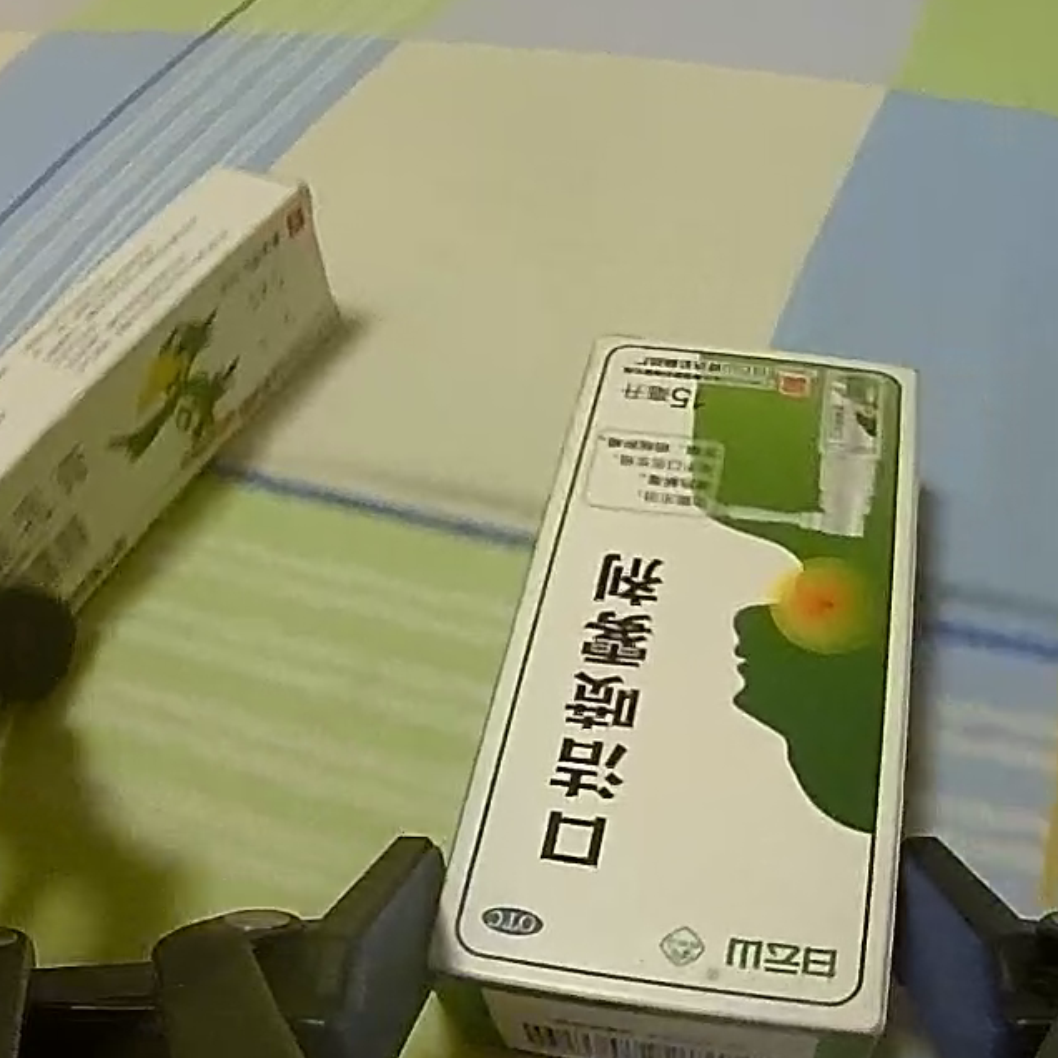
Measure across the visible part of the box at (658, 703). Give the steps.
Physical size ≈ 4.8 cm
Edge pixels: (500, 681), (905, 739)
Size in the image = sqrt((905 - 500)^2 + (739 - 681)^2) = 409 px
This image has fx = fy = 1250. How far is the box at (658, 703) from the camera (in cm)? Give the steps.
Distance from the camera = focal length * physical size / size in the image = 1250 * 4.8 / 409 = 14.7 cm
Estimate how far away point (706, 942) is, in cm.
12.9
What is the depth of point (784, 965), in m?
0.13
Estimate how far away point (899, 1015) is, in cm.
16.5
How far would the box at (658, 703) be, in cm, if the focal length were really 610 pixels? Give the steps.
Distance from the camera = focal length * physical size / size in the image = 610 * 4.8 / 409 = 7.2 cm
